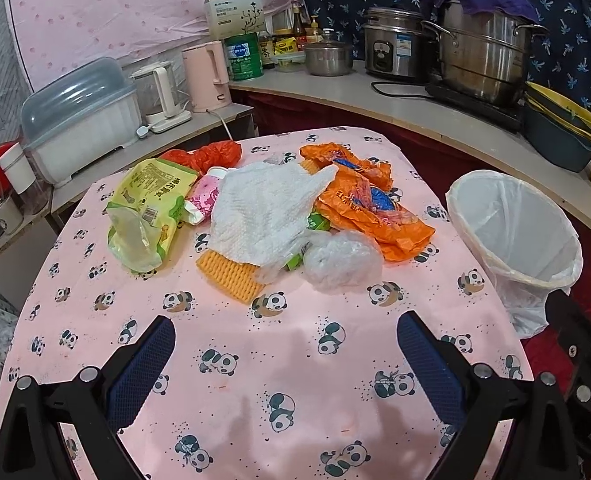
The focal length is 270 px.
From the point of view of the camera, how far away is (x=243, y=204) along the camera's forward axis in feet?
0.947

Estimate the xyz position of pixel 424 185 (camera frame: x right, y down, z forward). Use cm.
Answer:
(19.6, -8.1, 37.5)

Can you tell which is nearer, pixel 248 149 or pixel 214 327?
pixel 214 327

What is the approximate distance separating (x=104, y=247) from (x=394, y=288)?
1.364 feet

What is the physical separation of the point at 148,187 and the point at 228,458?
0.346 metres

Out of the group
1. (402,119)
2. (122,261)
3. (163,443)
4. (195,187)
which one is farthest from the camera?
(402,119)

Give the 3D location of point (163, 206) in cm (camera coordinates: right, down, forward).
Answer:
(-17.2, -4.3, 32.3)

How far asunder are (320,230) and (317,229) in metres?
0.027

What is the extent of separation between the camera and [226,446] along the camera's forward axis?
0.167 metres

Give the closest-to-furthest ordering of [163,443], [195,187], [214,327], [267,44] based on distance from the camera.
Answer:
[163,443]
[214,327]
[195,187]
[267,44]

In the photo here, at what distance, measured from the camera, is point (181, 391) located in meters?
0.203

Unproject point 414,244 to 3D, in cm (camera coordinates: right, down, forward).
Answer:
(13.4, 0.5, 28.5)

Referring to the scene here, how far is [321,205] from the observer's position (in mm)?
306

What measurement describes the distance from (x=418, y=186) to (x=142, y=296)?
40.5cm

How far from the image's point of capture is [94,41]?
54.5 centimetres

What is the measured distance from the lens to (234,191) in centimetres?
29.8

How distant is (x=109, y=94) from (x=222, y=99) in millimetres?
392

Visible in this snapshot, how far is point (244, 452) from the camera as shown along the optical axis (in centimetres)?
16.4

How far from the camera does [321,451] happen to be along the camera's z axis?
6.38 inches

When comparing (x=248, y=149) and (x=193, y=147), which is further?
(x=193, y=147)

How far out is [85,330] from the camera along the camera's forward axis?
0.820ft

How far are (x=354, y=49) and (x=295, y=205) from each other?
4.016 ft

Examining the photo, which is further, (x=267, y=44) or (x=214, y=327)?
(x=267, y=44)
